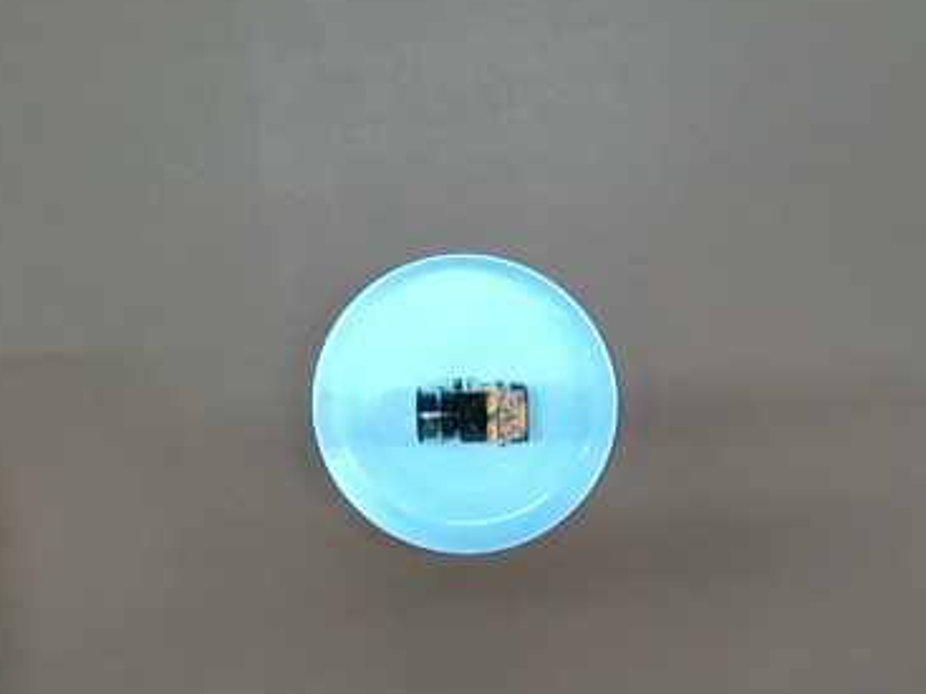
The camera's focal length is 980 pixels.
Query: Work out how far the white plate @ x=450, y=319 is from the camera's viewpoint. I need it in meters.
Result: 0.599 meters
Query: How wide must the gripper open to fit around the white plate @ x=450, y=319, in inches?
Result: 7.2 inches
